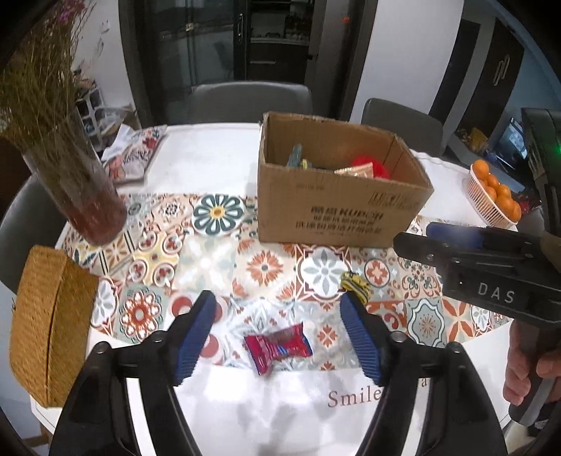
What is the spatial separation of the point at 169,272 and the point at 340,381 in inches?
11.65

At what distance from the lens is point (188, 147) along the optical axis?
18.82 inches

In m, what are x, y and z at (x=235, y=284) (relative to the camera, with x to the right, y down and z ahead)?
(-0.062, 0.066, 0.303)

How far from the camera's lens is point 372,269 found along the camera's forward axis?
328mm

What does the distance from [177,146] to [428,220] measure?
2.100 ft

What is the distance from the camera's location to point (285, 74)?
7.271ft

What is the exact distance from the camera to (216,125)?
1.782 ft

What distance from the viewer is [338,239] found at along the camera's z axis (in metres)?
0.32

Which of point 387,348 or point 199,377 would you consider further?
point 199,377

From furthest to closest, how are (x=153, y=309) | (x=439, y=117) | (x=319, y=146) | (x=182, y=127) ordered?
(x=439, y=117) > (x=182, y=127) > (x=319, y=146) > (x=153, y=309)

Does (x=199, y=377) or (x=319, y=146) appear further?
(x=319, y=146)

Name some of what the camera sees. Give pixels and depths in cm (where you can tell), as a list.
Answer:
- woven basket (45, 329)
- round table (217, 158): 45.4 cm
- red wrapped packet (277, 347): 23.3 cm

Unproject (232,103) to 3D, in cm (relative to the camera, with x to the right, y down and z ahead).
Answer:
(-13.1, -39.3, 52.8)

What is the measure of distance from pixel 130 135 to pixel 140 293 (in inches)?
16.18

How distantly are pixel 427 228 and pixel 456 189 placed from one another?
0.56 m

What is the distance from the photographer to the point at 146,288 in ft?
0.93

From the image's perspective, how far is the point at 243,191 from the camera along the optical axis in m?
0.40

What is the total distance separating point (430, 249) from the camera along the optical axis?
11.2 cm
